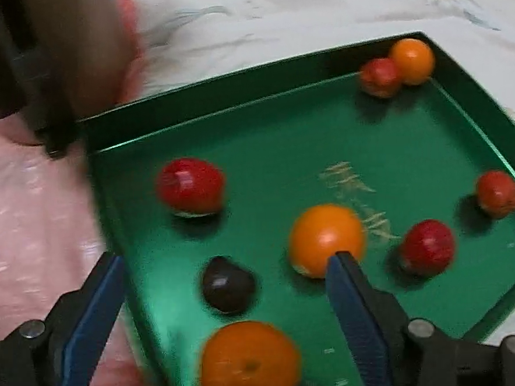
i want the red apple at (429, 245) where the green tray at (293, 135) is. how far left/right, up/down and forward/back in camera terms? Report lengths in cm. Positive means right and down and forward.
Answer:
(-6.1, -6.2, 7.7)
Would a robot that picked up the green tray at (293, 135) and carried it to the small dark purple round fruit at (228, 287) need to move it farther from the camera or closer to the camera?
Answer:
closer
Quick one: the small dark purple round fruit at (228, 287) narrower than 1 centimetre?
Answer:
no
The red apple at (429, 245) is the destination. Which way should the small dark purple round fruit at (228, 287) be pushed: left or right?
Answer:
right
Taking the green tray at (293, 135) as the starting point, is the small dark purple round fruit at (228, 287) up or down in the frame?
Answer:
down
